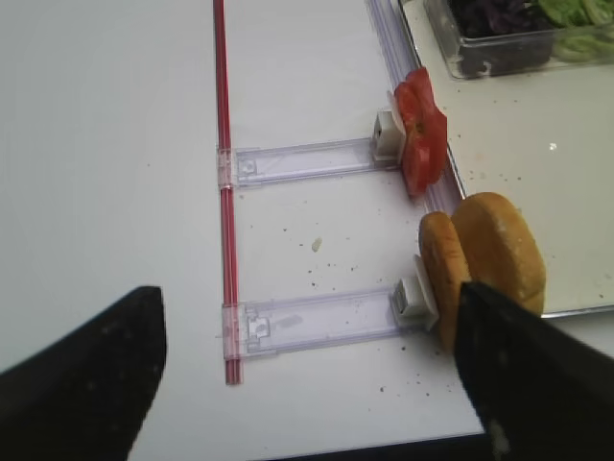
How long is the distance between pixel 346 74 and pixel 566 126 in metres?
0.20

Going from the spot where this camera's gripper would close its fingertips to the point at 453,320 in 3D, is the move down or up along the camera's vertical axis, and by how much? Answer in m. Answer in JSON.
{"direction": "down", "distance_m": 0.035}

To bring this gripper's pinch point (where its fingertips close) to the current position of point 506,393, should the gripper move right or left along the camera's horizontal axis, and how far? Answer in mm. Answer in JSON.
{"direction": "right", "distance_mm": 39}

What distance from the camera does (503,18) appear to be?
447mm

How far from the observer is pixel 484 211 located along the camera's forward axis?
0.28 meters

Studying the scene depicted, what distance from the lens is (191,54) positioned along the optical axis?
0.47 metres

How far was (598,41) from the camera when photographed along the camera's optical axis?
17.42 inches

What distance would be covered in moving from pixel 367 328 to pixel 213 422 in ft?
0.39

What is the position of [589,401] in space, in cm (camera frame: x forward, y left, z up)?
(6.8, -4.0, -2.8)

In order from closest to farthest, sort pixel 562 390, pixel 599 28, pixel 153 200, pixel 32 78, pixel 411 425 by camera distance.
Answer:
pixel 562 390 → pixel 411 425 → pixel 153 200 → pixel 599 28 → pixel 32 78

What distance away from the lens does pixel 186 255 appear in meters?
0.36

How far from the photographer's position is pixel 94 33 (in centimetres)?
49.4

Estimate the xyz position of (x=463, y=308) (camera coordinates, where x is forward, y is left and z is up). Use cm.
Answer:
(11.3, -3.7, -2.4)

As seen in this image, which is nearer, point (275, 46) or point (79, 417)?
point (79, 417)

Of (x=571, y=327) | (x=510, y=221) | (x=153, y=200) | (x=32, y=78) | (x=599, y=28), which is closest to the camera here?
(x=510, y=221)

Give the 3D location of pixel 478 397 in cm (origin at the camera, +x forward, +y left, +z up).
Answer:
(10.8, -3.9, -4.3)

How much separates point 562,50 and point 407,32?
14.5 centimetres

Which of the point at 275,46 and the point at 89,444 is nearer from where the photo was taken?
the point at 89,444

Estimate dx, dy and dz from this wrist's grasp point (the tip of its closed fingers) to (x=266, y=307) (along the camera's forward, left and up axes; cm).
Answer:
(22.1, 3.1, -4.4)

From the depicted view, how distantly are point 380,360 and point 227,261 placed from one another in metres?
0.13

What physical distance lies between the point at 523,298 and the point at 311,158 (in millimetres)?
212

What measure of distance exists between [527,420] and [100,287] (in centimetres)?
33.0

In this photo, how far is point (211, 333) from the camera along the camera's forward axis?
0.33 metres

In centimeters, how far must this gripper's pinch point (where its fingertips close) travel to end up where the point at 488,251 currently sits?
18.8

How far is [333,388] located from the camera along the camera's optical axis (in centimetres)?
31.4

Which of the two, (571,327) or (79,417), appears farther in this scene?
(571,327)

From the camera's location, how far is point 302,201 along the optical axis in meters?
0.39
